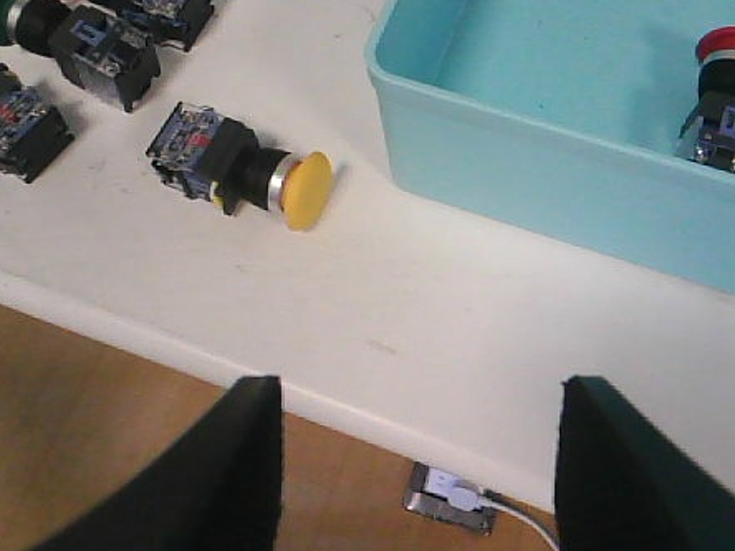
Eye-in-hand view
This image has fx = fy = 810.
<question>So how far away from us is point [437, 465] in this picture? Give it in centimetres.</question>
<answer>36.1 centimetres</answer>
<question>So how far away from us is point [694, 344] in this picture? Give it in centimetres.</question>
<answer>36.8 centimetres</answer>
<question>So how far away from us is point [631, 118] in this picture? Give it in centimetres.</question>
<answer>40.7 centimetres</answer>
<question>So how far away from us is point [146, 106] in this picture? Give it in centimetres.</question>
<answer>42.1 centimetres</answer>
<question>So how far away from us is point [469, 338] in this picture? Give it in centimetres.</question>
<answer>37.2 centimetres</answer>
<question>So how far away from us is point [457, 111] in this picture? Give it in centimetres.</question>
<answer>30.7 centimetres</answer>
